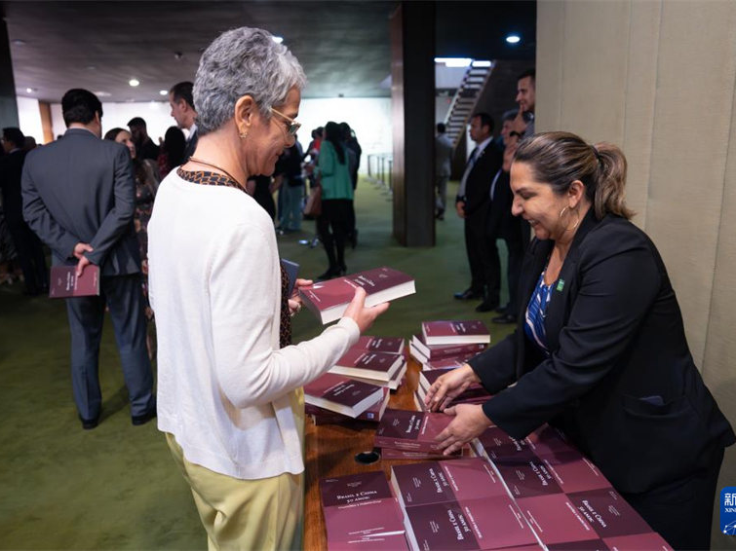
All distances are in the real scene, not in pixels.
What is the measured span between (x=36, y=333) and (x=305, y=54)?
30.7 ft

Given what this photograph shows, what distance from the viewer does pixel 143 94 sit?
70.3 feet

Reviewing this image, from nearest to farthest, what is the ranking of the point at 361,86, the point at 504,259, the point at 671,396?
the point at 671,396
the point at 504,259
the point at 361,86

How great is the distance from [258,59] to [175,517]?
83.6 inches

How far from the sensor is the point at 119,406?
357 centimetres

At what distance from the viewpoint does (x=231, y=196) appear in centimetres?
98

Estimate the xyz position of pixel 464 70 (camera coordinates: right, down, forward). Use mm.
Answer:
(3271, -6954, 19439)

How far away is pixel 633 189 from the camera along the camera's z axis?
209 centimetres

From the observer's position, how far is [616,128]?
2.19 meters

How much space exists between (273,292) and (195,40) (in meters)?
11.2

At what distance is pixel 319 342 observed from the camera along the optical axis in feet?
3.55

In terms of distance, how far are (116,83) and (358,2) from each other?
476 inches

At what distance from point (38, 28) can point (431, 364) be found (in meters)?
10.3

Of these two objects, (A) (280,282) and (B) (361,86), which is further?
(B) (361,86)

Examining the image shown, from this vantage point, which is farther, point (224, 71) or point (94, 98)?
point (94, 98)

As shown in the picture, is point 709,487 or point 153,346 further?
point 153,346

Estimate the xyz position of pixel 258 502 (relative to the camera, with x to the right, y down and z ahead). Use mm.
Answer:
(-214, 446, 1126)

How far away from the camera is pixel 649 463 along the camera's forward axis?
1321 mm

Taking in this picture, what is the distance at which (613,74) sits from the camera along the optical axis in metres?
2.17

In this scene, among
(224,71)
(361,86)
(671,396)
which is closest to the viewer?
(224,71)

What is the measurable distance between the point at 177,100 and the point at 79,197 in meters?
0.78

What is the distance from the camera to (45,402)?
143 inches

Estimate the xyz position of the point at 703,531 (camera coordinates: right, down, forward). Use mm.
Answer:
(825, 629, 1409)
